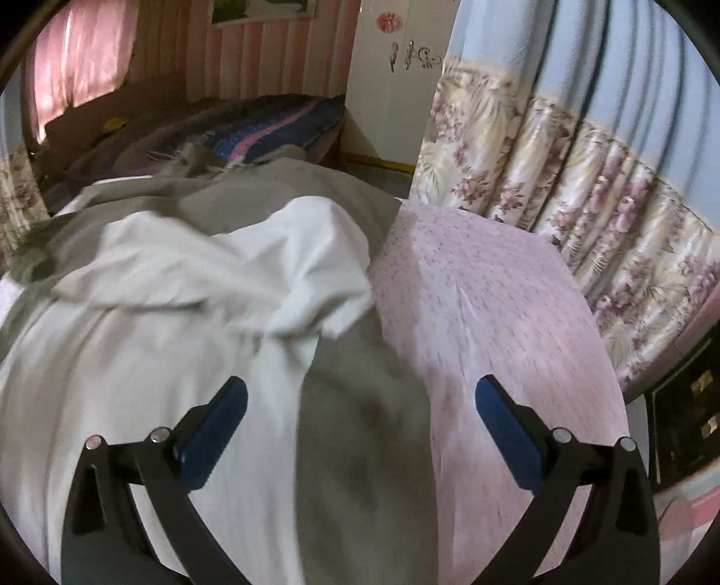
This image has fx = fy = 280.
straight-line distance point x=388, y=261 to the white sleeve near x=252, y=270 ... 149 millimetres
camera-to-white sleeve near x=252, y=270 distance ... 200 millimetres
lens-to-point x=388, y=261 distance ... 296 millimetres
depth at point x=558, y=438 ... 59 millimetres
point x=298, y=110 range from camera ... 1759 millimetres
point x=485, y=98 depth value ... 281 millimetres
